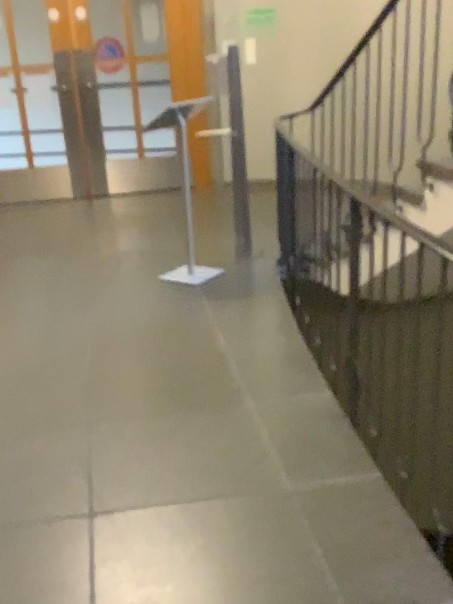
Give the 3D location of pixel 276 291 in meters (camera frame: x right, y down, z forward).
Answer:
(0.29, -0.06, 4.68)

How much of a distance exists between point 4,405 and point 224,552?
1441mm

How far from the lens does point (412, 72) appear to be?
12.9 feet

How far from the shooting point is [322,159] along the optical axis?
4575 millimetres

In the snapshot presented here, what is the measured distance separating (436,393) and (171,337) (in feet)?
6.68

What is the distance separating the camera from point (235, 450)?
2.95m

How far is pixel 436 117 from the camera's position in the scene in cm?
380

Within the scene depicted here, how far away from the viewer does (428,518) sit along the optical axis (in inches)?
91.6

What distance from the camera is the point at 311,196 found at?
3413mm

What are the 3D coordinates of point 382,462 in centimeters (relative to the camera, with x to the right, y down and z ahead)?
(53, 54, 269)

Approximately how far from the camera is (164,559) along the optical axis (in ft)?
7.70

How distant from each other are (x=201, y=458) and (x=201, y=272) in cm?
224

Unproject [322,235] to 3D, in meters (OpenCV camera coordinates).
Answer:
(0.40, -0.28, 3.38)

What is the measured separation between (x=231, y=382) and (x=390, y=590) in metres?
1.48

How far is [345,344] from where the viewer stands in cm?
325

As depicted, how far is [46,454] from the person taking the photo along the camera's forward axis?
9.81 ft
